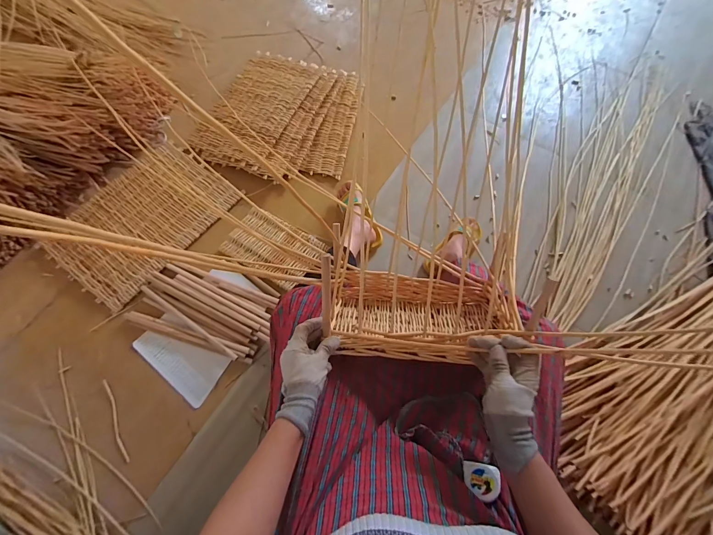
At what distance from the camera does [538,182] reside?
3.862ft

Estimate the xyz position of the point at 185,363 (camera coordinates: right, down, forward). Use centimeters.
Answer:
(-46.8, 26.3, 91.4)

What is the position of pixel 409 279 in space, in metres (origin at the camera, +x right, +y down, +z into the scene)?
(0.119, 0.027, 0.757)

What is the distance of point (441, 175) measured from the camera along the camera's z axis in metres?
1.250

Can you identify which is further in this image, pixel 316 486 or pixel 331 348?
pixel 331 348

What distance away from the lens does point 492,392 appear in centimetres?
46.7

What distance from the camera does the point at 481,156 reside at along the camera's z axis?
1145 mm

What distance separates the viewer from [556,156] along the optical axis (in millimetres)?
1232

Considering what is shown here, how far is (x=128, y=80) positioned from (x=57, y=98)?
0.219 metres

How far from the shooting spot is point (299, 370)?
0.525 m

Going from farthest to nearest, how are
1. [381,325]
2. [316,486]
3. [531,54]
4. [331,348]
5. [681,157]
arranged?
1. [531,54]
2. [681,157]
3. [381,325]
4. [331,348]
5. [316,486]

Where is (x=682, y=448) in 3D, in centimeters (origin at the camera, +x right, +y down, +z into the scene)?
(77.4, 42.9, 79.3)

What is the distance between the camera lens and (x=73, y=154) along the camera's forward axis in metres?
1.081

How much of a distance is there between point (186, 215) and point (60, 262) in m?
0.383

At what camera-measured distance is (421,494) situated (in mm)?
458

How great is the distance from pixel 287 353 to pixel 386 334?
6.95 inches

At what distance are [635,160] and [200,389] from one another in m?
1.636

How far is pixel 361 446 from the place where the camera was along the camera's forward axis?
1.790ft

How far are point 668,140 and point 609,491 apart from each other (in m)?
1.253

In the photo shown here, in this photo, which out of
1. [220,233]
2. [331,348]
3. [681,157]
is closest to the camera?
[331,348]

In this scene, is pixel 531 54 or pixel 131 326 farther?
pixel 531 54

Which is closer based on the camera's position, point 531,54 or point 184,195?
point 184,195

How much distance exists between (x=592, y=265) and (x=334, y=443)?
0.977 m
